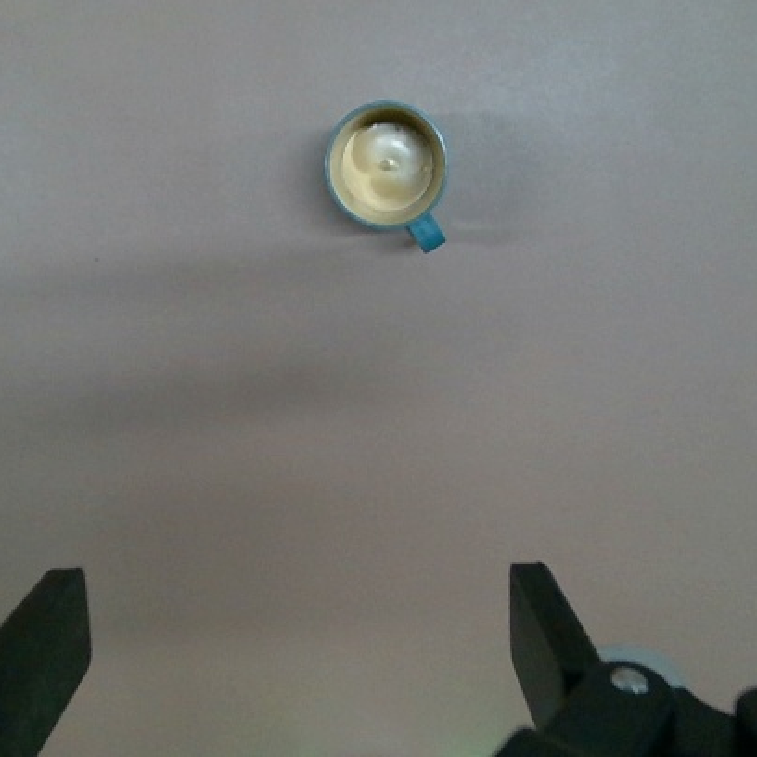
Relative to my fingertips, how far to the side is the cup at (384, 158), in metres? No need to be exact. Best guess: 0.04 m right.
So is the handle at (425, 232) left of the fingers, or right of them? Pretty sure it's right.
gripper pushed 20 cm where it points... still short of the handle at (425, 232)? Yes.
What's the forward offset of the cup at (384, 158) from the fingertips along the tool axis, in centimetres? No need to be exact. The cup at (384, 158) is 42 cm ahead.
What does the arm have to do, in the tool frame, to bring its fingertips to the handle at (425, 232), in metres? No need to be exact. Shift 0.07 m right, 0.08 m up and 0.38 m forward.
